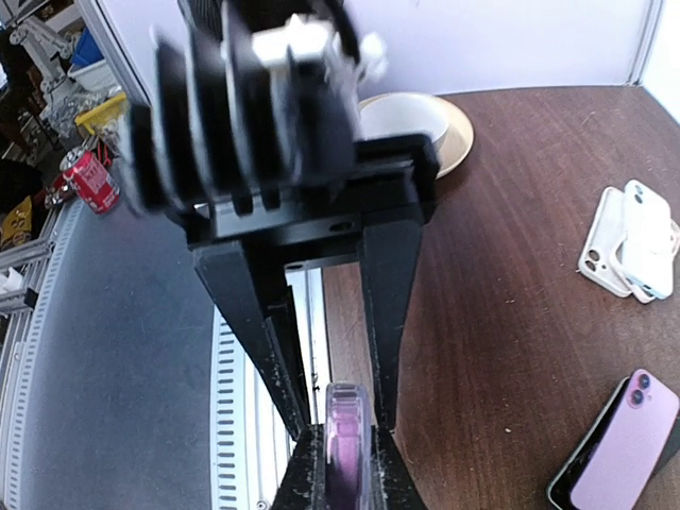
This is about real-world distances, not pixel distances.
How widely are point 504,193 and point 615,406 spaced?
0.930ft

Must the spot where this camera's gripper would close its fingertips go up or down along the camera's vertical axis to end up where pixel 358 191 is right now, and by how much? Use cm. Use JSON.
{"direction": "up", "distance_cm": 7.5}

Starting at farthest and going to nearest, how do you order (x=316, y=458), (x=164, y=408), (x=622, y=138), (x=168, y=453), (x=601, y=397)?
(x=622, y=138)
(x=164, y=408)
(x=168, y=453)
(x=601, y=397)
(x=316, y=458)

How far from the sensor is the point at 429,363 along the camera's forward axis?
32.6 centimetres

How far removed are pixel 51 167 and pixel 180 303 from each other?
3.065 m

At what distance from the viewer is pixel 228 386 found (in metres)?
0.341

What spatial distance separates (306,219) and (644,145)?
0.624 m

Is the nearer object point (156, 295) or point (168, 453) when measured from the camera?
point (168, 453)

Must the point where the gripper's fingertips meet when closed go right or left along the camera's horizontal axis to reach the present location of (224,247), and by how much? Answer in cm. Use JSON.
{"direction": "left", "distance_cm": 4.1}

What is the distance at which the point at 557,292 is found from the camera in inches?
13.39

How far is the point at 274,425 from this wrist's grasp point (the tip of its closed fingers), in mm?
257

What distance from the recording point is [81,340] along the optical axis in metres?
0.397

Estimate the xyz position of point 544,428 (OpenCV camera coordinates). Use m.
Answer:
(0.183, 0.162, 0.270)

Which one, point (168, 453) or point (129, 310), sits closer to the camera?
point (168, 453)

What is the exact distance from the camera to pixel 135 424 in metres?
0.325

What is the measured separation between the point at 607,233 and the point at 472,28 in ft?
1.337

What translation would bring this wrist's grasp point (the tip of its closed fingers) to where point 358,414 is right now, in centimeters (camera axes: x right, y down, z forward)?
(0.2, -1.6, -1.3)

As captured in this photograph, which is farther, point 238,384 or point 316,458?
point 238,384

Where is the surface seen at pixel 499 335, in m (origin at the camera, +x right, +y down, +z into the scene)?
(0.153, 0.082, 0.329)

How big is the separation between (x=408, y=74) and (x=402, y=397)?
0.534m

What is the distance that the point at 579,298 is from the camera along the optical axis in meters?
0.331

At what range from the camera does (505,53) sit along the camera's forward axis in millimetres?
553

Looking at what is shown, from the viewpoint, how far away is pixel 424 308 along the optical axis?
0.359 metres

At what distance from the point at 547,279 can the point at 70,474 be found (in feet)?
2.004

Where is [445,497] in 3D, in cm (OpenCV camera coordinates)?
(8.7, 21.3, 25.4)

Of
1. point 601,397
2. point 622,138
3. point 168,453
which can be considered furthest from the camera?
point 622,138

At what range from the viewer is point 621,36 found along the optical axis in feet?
1.631
